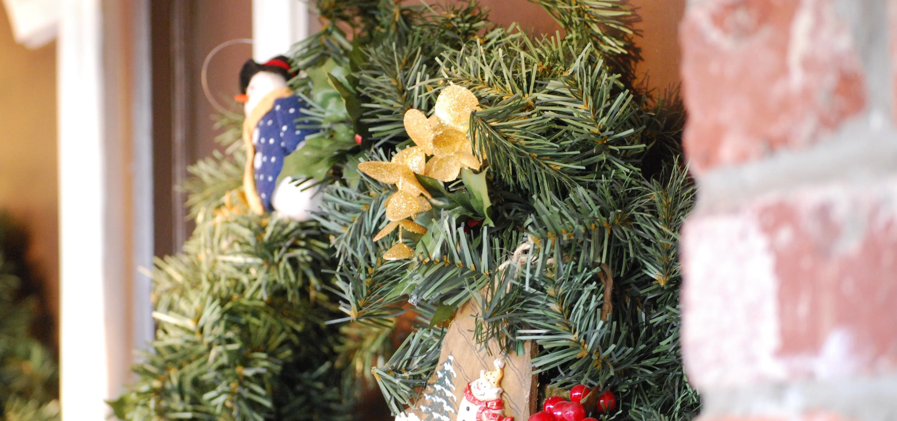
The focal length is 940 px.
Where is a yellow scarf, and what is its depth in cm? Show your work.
Pixel: (251, 147)
Opposite edges: (249, 208), (268, 92)
Apparent size = sqrt((268 - 249)**2 + (208 - 92)**2) = 118 px
Real size ~ 7.0 cm
Distance = focal length * real size / apparent size = 940 * 7.0 / 118 = 55.8 cm
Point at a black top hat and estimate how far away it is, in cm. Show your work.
Pixel: (267, 66)
Opposite edges: (239, 76), (289, 64)
Apparent size = sqrt((289 - 239)**2 + (76 - 64)**2) = 51 px
Real size ~ 3.1 cm
Distance = focal length * real size / apparent size = 940 * 3.1 / 51 = 57.1 cm
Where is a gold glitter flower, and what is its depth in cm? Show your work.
Pixel: (415, 161)
Opposite edges: (383, 256), (464, 87)
Apparent size = sqrt((464 - 383)**2 + (256 - 87)**2) = 187 px
Real size ~ 8.6 cm
Distance = focal length * real size / apparent size = 940 * 8.6 / 187 = 43.2 cm
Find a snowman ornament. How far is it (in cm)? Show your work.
Pixel: (273, 140)
Opposite edges: (264, 63), (283, 215)
Apparent size = sqrt((283 - 264)**2 + (215 - 63)**2) = 153 px
Real size ~ 9.0 cm
Distance = focal length * real size / apparent size = 940 * 9.0 / 153 = 55.3 cm
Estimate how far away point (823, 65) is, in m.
0.240
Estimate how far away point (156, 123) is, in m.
0.776
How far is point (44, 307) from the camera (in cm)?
80.3
